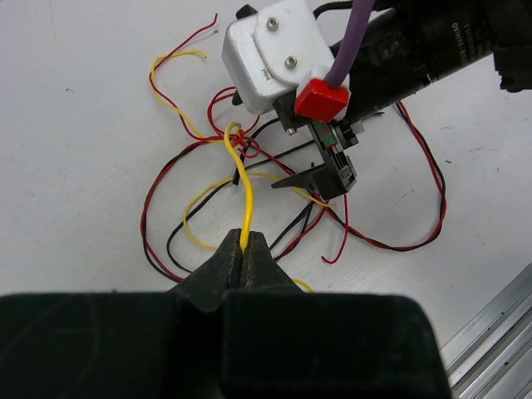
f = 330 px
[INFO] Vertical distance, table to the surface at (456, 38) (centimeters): 22.5
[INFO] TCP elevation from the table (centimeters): 23.8
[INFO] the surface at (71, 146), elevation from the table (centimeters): 0.0
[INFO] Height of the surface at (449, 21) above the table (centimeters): 23.0
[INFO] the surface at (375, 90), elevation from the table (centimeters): 19.6
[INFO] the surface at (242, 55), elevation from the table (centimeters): 25.4
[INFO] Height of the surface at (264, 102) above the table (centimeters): 24.4
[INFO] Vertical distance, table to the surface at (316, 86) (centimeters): 26.3
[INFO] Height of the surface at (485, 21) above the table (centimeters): 23.4
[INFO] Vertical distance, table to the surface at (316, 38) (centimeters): 25.3
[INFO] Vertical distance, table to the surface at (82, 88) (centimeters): 0.0
